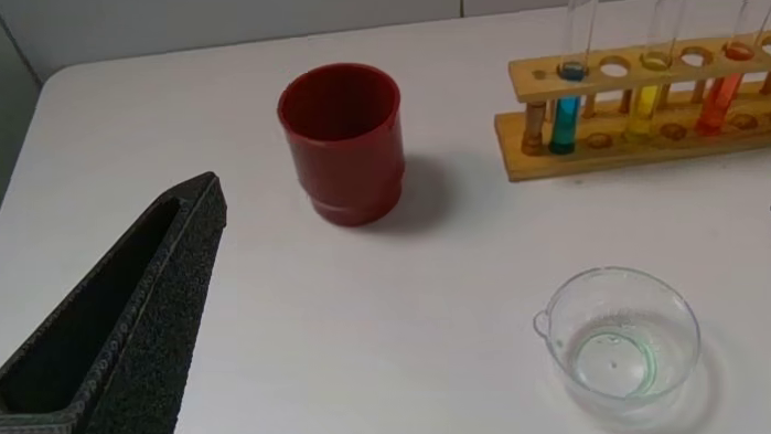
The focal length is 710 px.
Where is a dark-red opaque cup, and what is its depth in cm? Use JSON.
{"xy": [339, 105], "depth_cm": 51.5}
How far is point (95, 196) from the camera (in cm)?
53.8
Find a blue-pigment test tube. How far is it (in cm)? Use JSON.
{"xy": [574, 66], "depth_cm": 47.8}
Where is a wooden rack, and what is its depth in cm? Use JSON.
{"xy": [770, 122], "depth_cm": 54.5}
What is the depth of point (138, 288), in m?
0.09
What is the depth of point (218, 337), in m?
0.46
